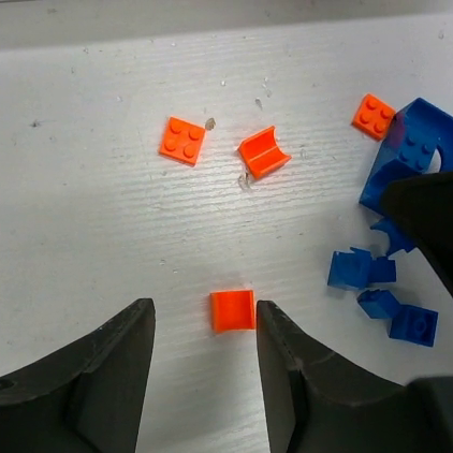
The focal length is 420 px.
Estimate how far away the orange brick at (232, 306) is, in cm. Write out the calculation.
Physical size ≈ 1.6 cm
Edge pixels: (231, 290), (234, 330)
Size in the image = √((234 - 231)² + (330 - 290)²) = 40 px
Distance = focal length · physical size / size in the image = 420 · 1.6 / 40 = 16.8 cm
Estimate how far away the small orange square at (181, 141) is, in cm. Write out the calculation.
Physical size ≈ 1.7 cm
Edge pixels: (176, 159), (188, 122)
Size in the image = √((188 - 176)² + (159 - 122)²) = 39 px
Distance = focal length · physical size / size in the image = 420 · 1.7 / 39 = 18.3 cm
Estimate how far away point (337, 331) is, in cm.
18.3
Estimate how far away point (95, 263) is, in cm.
16.5
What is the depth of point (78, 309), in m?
0.16
